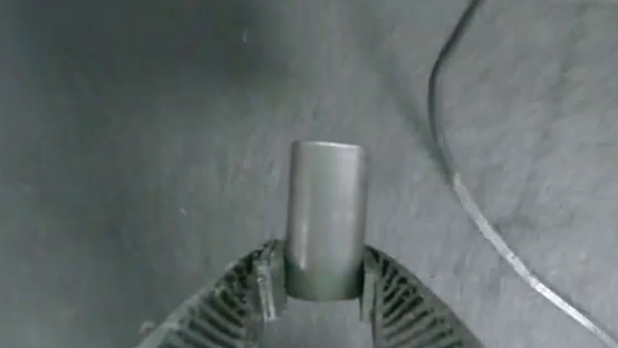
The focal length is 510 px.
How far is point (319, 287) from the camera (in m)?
0.119
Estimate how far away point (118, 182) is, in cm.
21.5
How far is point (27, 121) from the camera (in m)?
0.217
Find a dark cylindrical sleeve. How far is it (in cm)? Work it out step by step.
Location: (326, 213)
Endpoints: (321, 301), (330, 142)
Size in pixels = √((330 − 321)² + (301 − 142)²) = 159 px
Physical size ≈ 3.8 cm
Distance from the camera = focal length × physical size ÷ size in pixels = 510 × 3.8 ÷ 159 = 12.2 cm
